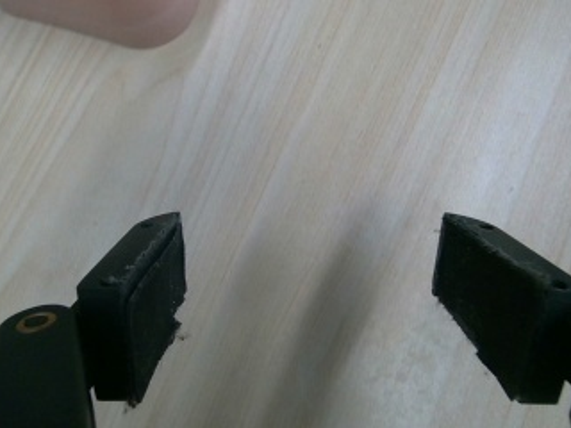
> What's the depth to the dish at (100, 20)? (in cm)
Approx. 13.4 centimetres
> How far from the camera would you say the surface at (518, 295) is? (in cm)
Approx. 7.2 centimetres
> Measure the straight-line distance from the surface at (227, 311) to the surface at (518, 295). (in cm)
Approx. 9.1 centimetres
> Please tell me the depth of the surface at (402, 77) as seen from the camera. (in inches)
Approx. 5.6 inches
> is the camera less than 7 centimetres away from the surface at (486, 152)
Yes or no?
No
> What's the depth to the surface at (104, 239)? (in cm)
Approx. 13.8 centimetres
